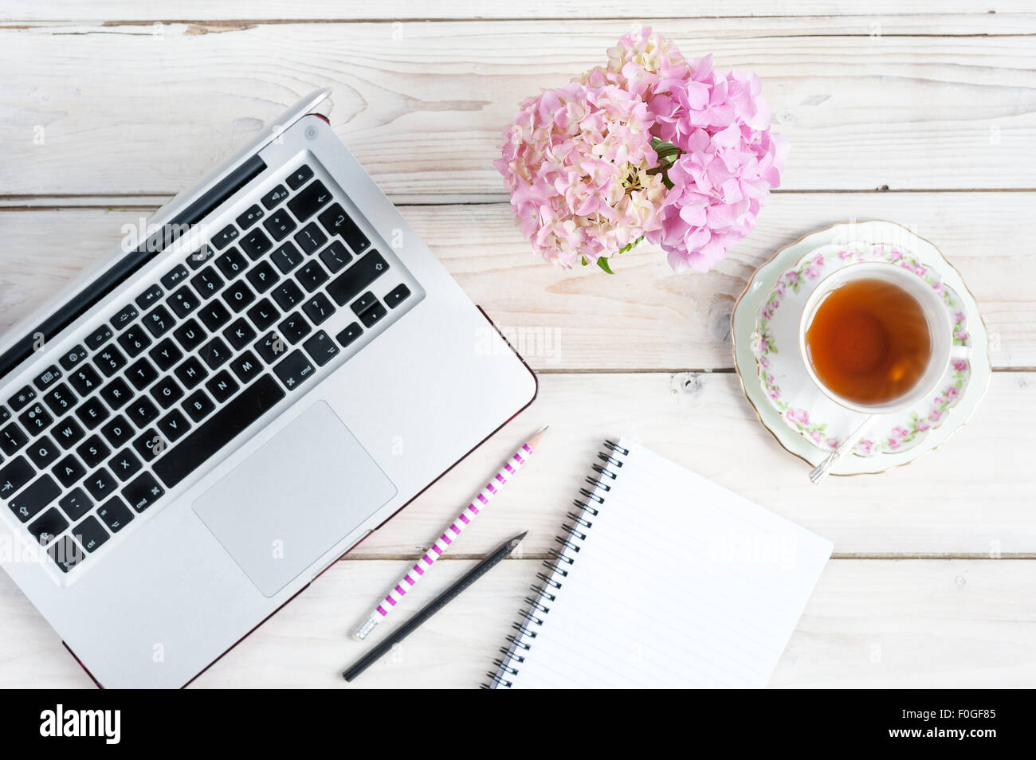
Q1. Is distance camera to the black pencil located at <433, 607> smaller than 36 centimeters? (Y/N)
A1. N

Q2. How far is the spiral notebook located at <662, 585> from me, looking through this camera?
A2. 63.7 centimeters

Q3. What distance separates the teacup located at <929, 316> from the camera?
A3. 59.3 centimeters

Q4. depth of the spacebar key located at <217, 431>
A4. 58.4 centimeters

